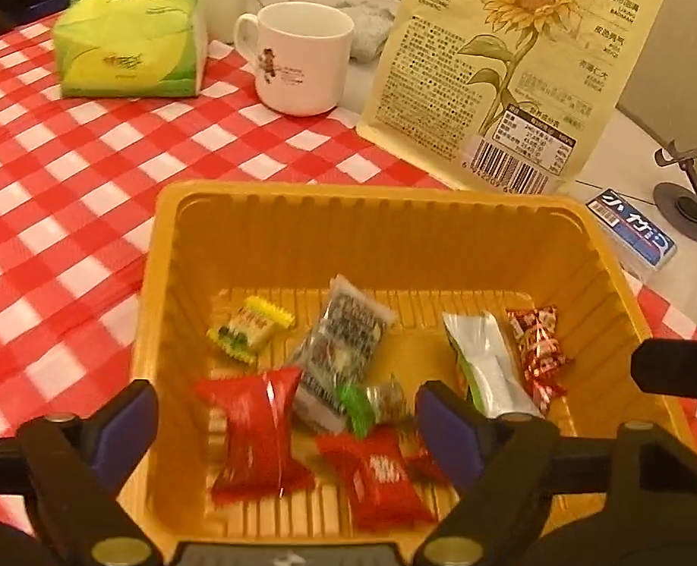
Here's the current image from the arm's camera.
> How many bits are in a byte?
Eight bits
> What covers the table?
A red and white checkered tablecloth covers it.
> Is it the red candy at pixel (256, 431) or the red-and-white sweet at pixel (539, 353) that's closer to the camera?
red candy
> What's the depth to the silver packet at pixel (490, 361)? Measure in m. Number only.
0.321
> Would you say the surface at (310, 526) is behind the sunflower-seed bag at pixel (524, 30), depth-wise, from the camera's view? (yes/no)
No
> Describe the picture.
A gripper is over a yellow-orange plastic tray of wrapped snacks, with a white mug, a green and yellow pack and a bag with a sunflower on it behind the tray.
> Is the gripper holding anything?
No, the gripper doesn't appear to be holding anything.
